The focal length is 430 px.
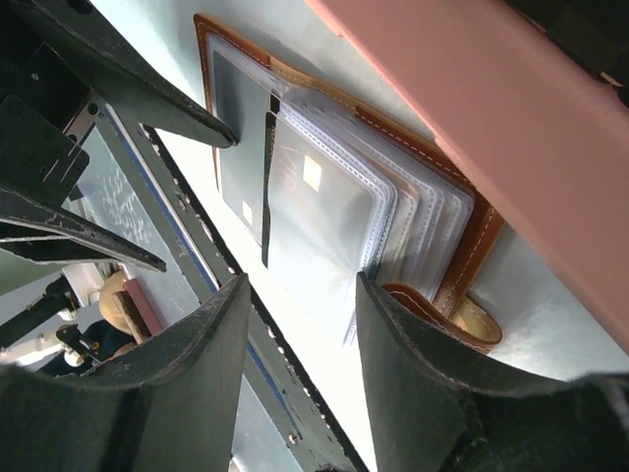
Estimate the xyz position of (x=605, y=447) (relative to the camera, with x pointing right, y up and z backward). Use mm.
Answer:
(23, -17, -33)

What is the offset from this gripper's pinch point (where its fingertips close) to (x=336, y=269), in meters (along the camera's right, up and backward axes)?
(0.012, 0.005, -0.003)

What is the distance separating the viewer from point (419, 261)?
129 millimetres

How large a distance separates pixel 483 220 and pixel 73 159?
0.191 metres

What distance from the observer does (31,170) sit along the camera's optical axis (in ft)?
0.625

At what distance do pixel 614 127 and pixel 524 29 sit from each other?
0.083ft

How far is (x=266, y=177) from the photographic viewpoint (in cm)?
17.4

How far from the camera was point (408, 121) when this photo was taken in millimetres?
126

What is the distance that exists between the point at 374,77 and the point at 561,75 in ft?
0.199

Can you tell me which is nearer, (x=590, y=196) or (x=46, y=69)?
(x=590, y=196)

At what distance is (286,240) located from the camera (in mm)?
174

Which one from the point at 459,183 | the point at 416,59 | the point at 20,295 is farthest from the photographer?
the point at 20,295

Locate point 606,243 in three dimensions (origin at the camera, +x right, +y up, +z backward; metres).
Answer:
(0.042, -0.001, -0.062)

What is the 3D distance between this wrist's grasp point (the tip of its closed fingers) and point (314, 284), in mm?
21

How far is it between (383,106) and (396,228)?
1.51 inches

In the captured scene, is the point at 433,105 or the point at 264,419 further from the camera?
the point at 264,419

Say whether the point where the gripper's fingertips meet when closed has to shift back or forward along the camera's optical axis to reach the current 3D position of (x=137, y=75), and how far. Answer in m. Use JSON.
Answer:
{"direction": "forward", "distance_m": 0.020}

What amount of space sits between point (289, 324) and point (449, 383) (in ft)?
0.693

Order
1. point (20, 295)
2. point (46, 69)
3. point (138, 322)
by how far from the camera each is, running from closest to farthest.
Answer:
point (46, 69), point (138, 322), point (20, 295)

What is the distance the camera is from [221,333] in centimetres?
9.9

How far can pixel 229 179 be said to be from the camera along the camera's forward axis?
0.730 ft

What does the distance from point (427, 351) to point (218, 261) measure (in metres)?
0.253

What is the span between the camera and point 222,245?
0.304m

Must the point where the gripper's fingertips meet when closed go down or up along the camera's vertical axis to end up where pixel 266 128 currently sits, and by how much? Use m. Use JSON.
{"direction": "up", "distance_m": 0.058}

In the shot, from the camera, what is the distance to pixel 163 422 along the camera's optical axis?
0.060 metres

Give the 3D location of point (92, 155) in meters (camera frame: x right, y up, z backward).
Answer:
(-0.280, 0.101, -0.526)

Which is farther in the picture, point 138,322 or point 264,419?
point 138,322
